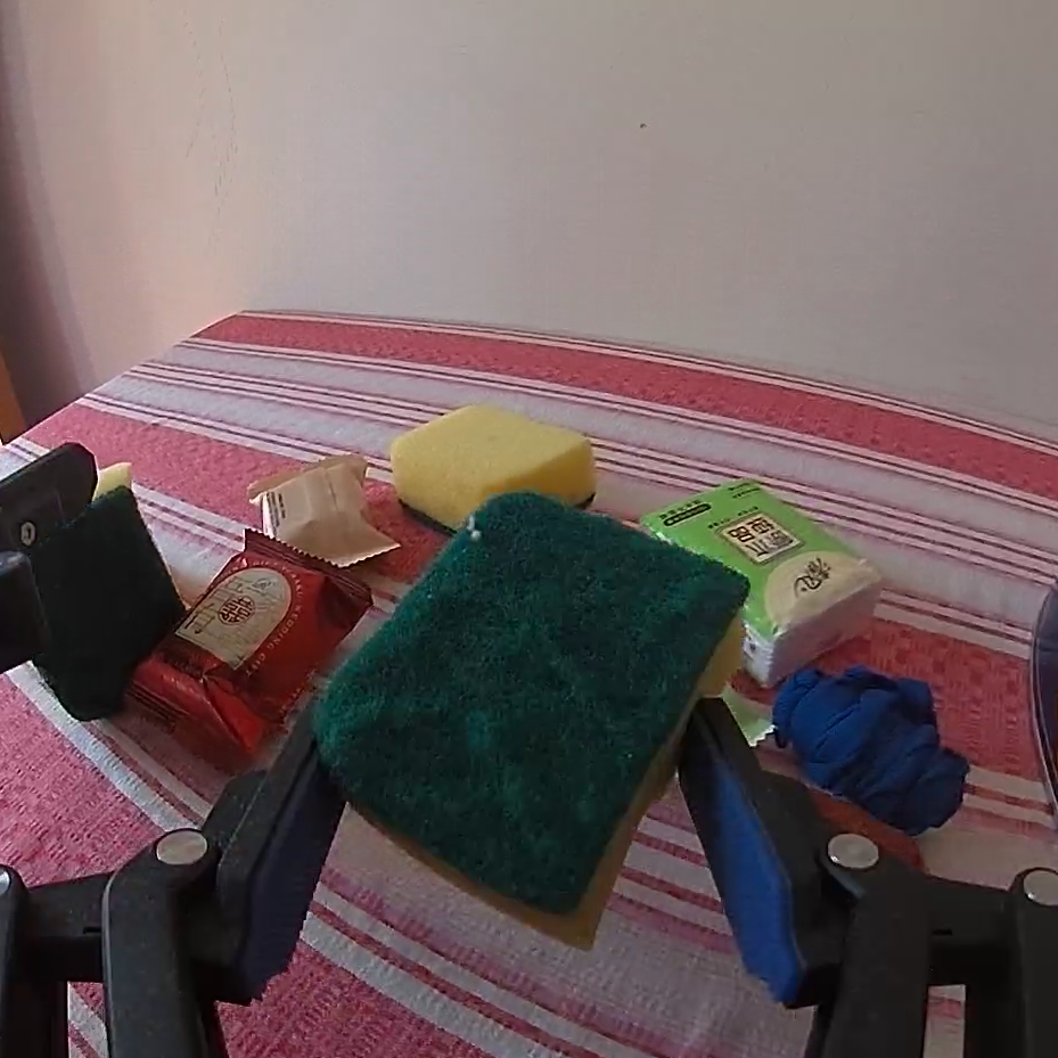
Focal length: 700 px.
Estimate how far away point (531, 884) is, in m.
0.089
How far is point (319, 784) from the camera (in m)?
0.096
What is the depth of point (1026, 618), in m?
0.201
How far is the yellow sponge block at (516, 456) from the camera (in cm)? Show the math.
Real size ≈ 7.4 cm
Edge pixels: (394, 479), (588, 443)
Size in the image = sqrt((588 - 394)^2 + (479 - 443)^2) = 197 px
Depth = focal length * real size / size in the image = 700 * 7.4 / 197 = 26.3 cm
